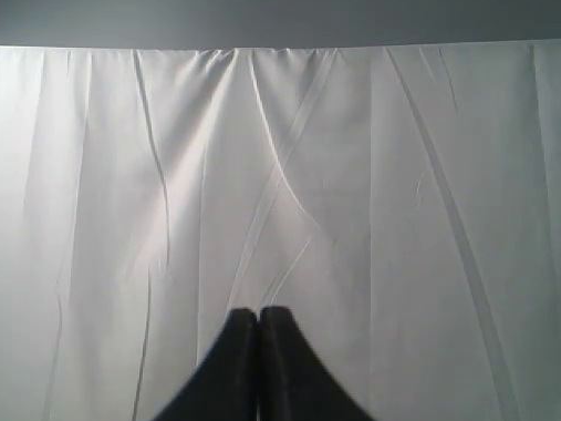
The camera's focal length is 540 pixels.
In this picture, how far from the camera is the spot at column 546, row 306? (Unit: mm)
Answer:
The spot at column 546, row 306 sits about 846mm away.
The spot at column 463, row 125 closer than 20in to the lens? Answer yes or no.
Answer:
no
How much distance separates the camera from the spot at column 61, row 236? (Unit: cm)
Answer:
Close to 99.1cm.
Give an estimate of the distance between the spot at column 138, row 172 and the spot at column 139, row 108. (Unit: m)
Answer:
About 0.129m apart.
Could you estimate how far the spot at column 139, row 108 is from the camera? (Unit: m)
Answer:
Close to 1.034m.
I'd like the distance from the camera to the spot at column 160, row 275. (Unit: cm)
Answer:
I'd estimate 94.5cm.
